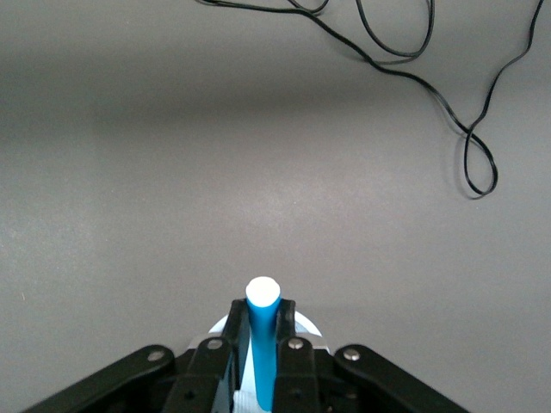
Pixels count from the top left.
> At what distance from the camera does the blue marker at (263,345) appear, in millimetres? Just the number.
155
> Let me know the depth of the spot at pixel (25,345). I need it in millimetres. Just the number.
281
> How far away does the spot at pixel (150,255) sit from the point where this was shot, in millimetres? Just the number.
310
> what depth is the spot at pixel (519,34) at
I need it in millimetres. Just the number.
426
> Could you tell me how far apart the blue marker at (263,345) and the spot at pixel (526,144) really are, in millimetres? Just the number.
400
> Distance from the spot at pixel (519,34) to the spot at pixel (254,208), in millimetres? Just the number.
413
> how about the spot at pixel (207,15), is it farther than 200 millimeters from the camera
Yes
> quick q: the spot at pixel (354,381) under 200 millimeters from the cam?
Yes
